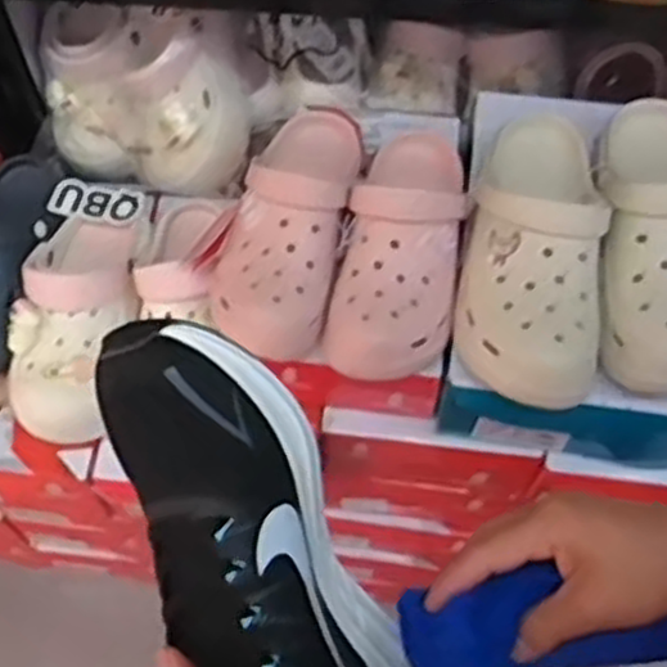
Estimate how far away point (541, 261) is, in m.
0.711
